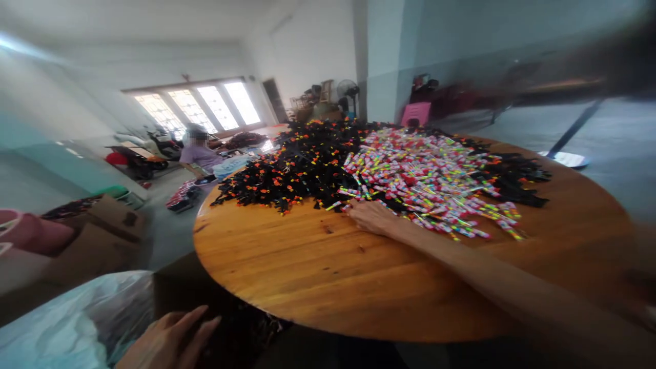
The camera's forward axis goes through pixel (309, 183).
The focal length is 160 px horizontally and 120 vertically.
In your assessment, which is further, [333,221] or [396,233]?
[333,221]

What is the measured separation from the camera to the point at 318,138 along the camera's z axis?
51.8 centimetres

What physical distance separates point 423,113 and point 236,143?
3096mm

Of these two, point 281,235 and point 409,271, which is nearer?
point 409,271

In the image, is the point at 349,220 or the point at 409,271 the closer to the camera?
the point at 409,271

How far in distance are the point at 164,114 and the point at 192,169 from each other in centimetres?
531.2

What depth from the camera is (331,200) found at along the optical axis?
479 millimetres

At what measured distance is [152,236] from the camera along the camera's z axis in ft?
5.295

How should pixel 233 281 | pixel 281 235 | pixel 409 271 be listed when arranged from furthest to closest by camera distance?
pixel 281 235 > pixel 233 281 > pixel 409 271

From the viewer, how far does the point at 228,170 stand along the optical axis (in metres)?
1.717

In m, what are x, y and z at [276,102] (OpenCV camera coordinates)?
(-1.526, -4.924, 7.295)

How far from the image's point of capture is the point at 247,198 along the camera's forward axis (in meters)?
0.574

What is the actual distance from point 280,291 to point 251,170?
0.564 m

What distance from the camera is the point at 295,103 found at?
20.324ft

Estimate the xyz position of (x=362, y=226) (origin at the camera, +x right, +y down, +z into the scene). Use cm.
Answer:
(11.3, 12.3, 34.8)

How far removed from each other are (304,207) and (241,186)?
0.987 feet

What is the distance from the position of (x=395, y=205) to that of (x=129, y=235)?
2.451 m

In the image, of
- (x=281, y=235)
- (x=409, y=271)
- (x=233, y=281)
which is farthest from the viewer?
(x=281, y=235)

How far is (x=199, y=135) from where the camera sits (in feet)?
6.278

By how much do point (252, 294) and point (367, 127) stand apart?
2.308 feet

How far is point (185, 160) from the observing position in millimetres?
2045

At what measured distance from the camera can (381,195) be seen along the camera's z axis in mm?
444

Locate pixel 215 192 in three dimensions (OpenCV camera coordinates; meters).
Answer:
(-0.431, 0.052, 0.730)
